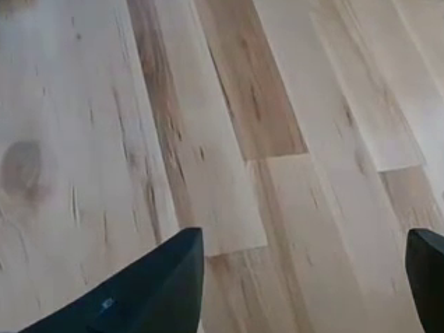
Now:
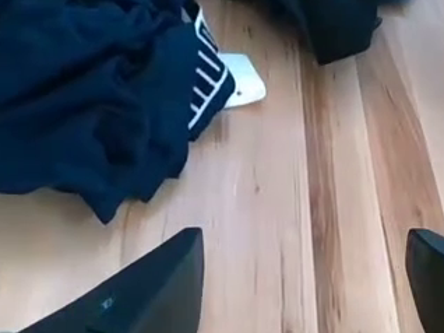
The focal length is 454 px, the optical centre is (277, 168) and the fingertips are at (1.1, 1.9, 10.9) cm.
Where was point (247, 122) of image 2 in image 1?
out of view
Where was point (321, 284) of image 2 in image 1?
[159, 113]
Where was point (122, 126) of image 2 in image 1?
out of view
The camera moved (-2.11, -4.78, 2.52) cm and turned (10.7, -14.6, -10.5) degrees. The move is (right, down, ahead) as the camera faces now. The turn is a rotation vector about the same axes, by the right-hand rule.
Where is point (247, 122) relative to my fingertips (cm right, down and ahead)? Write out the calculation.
Same point in image 1: out of view, so can't triangulate
Depth by eye ≈ 28.3 cm
Right of the camera = (x - centre x) * depth / focal length = (247 - 277) * 28.3 / 454 = -1.9 cm
Down from the camera = (y - centre y) * depth / focal length = (122 - 168) * 28.3 / 454 = -2.9 cm
From the fingertips = (right, down, depth) - fingertips = (-1.9, -2.9, 28.3) - (1.1, 1.9, 10.9) = (-3.0, -4.8, 17.4) cm
Would the fingertips close on that exact spot? no
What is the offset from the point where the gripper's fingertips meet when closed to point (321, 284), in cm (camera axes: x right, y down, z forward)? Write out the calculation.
Same point in image 1: (159, 113)
Lens distortion: small
Without the rotation = (159, 113) rotated by (-10.7, 14.6, 10.5) degrees = (281, 189)
Parallax in y = 189 - 284 = -95 px
Pixels from centre = 189 - 168 = 21 px
Depth = (focal length * move down - pixels from centre * move ahead) / parallax = (454 * (-4.78) - 21 * 2.52) / (-95) = (-2170.12 - 52.92) / (-95) = -2223.04 / (-95) = 23.4 cm
Right of the camera = (x - centre x) * depth / focal length = (321 - 277) * 23.4 / 454 = 2.3 cm
Down from the camera = (y - centre y) * depth / focal length = (284 - 168) * 23.4 / 454 = 6.0 cm
From the fingertips = (right, down, depth) - fingertips = (2.3, 6.0, 23.4) - (1.1, 1.9, 10.9) = (1.2, 4.1, 12.5) cm
Would the fingertips close on that exact spot? no
